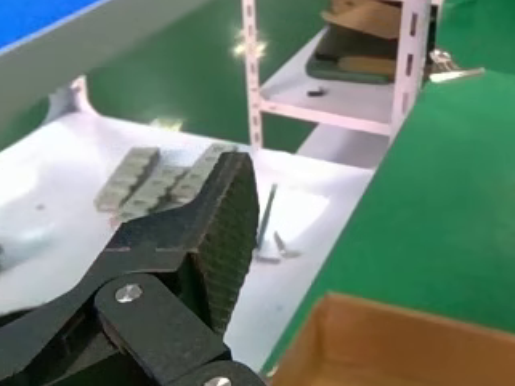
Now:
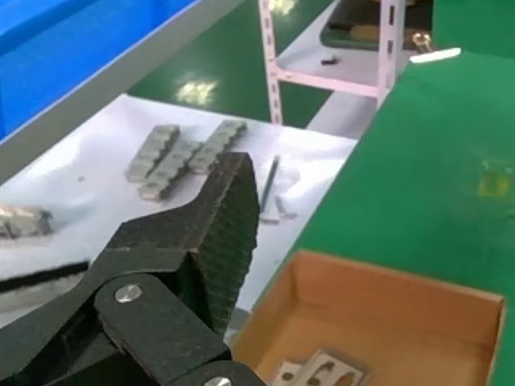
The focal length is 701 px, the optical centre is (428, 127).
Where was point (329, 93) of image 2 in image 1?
[312, 128]
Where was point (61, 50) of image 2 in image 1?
out of view
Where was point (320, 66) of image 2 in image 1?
[306, 97]
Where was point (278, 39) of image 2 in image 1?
[261, 68]
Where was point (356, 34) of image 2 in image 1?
[345, 65]
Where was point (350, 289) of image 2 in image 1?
[394, 344]
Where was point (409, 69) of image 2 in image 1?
[429, 88]
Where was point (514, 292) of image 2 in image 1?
out of view
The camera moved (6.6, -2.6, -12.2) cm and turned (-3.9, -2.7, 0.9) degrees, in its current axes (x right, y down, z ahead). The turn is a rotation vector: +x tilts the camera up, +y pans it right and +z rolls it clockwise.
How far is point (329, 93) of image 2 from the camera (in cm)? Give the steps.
Match in image 1: (312, 128)
Lens distortion: small
Without the rotation = (312, 128) rotated by (3.9, 2.7, -0.9) degrees = (345, 82)
Parallax in x = 345 - 329 = 16 px
Pixels from centre = 345 - 428 = -83 px
Depth = (focal length * move right - pixels from centre * move ahead) / parallax = (701 * 6.6 - (-83) * (-12.2)) / 16 = (4626.6 - 1012.6) / 16 = 3614 / 16 = 225.9 cm
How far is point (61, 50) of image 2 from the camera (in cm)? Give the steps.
Match in image 1: out of view, so can't triangulate
Depth by eye ≈ 32.8 cm
